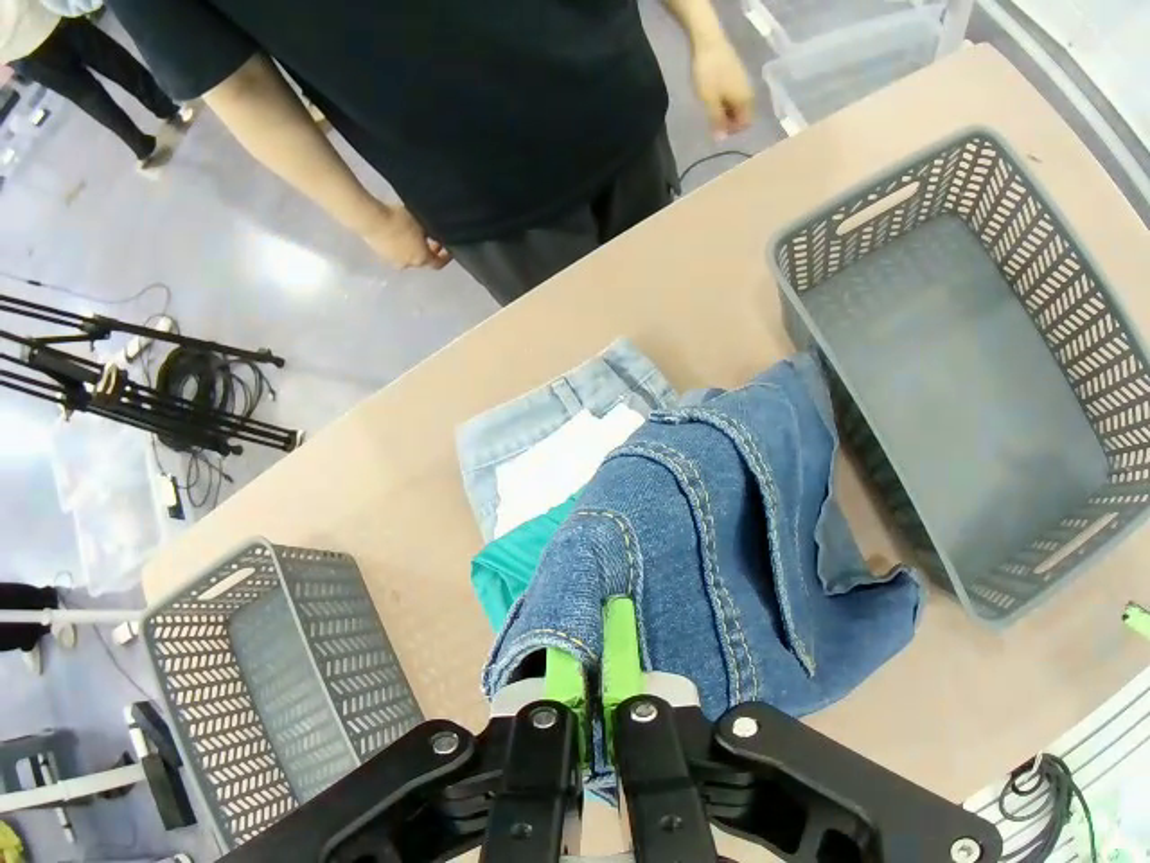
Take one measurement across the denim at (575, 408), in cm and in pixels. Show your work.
True size ≈ 18.7 cm
Edge pixels: (466, 489), (646, 356)
Size in pixels = sqrt((646 - 466)^2 + (489 - 356)^2) = 224 px
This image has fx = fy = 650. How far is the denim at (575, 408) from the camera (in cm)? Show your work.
Depth = focal length * true size / size in pixels = 650 * 18.7 / 224 = 54.3 cm
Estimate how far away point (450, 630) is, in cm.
57.0
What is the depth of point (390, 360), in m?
1.71
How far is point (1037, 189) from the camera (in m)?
0.36
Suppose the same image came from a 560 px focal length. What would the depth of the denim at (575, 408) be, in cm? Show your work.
Depth = focal length * true size / size in pixels = 560 * 18.7 / 224 = 46.8 cm
